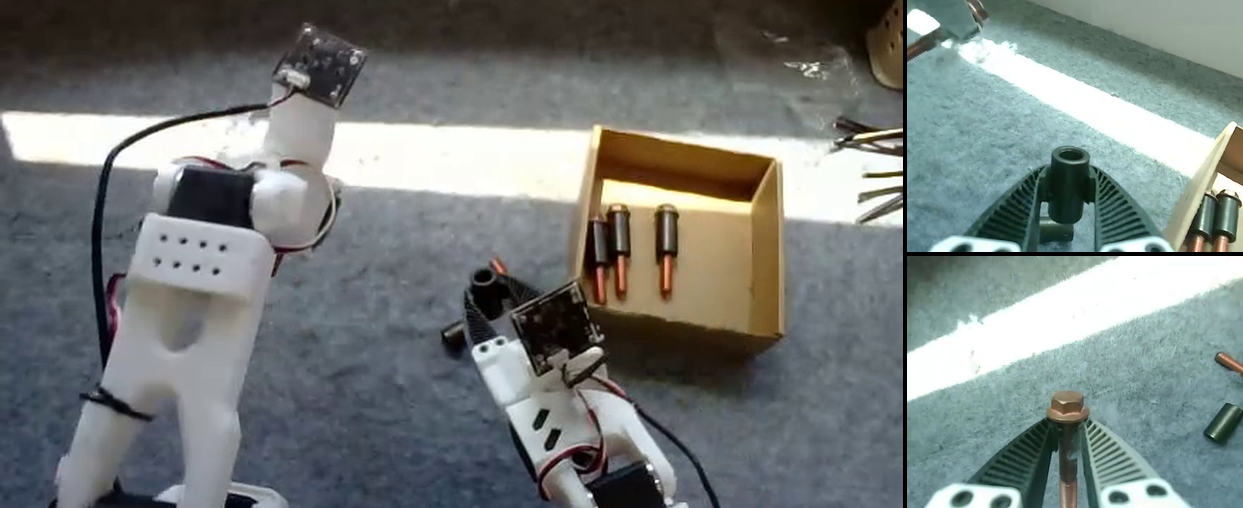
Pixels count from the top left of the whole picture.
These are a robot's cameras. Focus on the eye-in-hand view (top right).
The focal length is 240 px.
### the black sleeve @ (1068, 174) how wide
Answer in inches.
0.8

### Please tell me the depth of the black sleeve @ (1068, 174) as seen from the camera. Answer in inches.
4.4

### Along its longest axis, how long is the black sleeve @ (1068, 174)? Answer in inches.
1.5

